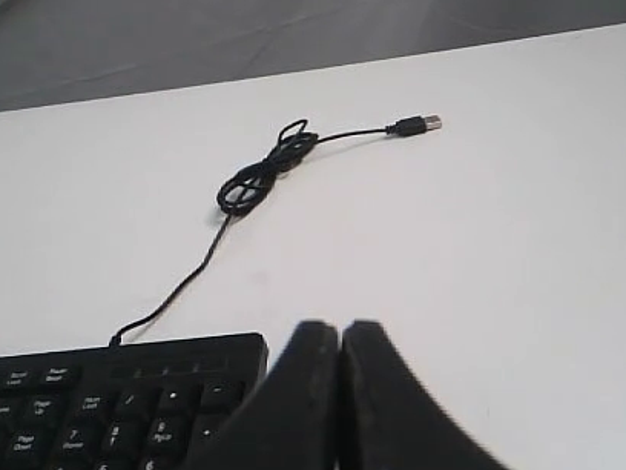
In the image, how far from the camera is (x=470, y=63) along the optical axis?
627mm

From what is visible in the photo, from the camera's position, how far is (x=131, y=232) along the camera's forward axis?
49.9cm

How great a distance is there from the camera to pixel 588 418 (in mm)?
314

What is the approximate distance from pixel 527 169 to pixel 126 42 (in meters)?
0.819

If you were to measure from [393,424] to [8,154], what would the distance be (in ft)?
2.032

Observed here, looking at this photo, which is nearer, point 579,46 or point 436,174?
point 436,174

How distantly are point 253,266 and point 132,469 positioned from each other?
0.163 m

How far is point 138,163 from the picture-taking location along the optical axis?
58.2 centimetres

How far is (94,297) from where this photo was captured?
446 millimetres

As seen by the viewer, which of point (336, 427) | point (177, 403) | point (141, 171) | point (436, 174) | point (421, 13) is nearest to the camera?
point (336, 427)

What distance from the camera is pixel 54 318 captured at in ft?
1.430

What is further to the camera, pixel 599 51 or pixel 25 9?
pixel 25 9

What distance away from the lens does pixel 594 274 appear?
1.262ft

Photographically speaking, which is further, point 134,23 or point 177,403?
point 134,23

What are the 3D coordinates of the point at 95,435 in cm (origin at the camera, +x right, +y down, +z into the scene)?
(-8.9, 8.2, 31.7)

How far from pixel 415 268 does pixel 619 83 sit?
253mm

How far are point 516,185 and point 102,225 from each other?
0.273m

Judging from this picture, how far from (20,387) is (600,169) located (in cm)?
34.6

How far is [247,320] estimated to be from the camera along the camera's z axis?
40.3 cm

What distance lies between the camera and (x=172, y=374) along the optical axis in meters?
0.342

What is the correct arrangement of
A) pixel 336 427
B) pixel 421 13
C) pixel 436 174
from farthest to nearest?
pixel 421 13
pixel 436 174
pixel 336 427

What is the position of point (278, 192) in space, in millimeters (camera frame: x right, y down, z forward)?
(-23, -28, 506)

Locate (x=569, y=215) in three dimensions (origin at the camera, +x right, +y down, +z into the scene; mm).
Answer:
(147, -11, 429)
